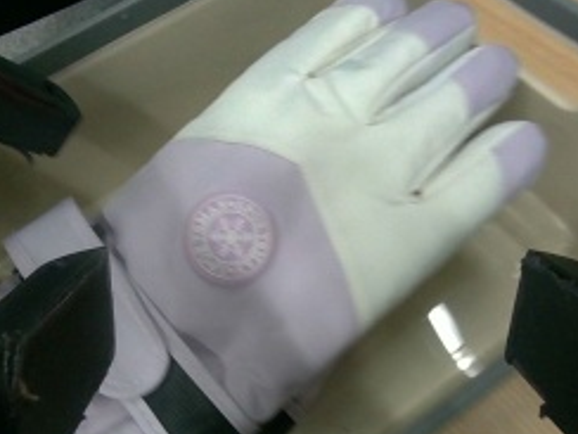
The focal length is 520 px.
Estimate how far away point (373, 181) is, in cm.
17.0
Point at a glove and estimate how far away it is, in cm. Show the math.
Pixel: (318, 190)
Edges: (144, 167), (339, 350)
Apparent size = √((339 - 144)² + (350 - 167)²) = 267 px
True size ≈ 9.2 cm
Distance = focal length × true size / apparent size = 520 × 9.2 / 267 = 17.9 cm
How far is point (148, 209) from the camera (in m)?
0.173
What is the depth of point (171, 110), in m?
0.252
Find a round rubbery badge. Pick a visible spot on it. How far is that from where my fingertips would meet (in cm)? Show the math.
Where the fingertips would meet: at (300, 285), depth ≈ 11.2 cm
Round rubbery badge: at (230, 226), depth ≈ 16.5 cm
Forward = object depth - fingertip depth = 16.5 - 11.2 = 5.3 cm
Right of the fingertips ≈ -1.8 cm
Down from the fingertips ≈ -1.6 cm
Total distance = √(forward² + right² + down²) = √(5.3² + (-1.8)² + (-1.6)²) = 5.8 cm
